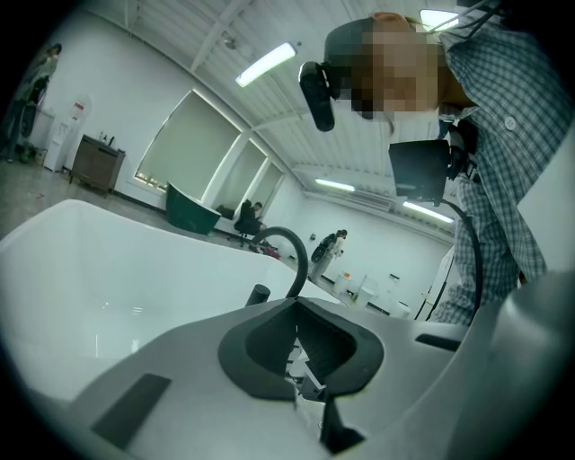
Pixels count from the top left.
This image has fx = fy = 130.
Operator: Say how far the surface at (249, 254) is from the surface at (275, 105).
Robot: Roughly 3.02 m in a straight line.
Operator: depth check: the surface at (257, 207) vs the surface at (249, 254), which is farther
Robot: It's the surface at (257, 207).
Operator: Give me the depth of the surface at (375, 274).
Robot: Estimated at 3.66 m.
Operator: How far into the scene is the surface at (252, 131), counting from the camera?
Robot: Close to 3.22 m.
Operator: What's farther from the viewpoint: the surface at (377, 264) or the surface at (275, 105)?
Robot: Farther: the surface at (377, 264)
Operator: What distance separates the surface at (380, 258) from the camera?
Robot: Looks like 3.69 m.
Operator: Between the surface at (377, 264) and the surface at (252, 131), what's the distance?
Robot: Looks like 5.36 m.
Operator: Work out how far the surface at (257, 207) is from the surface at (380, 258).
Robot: Roughly 4.00 m.
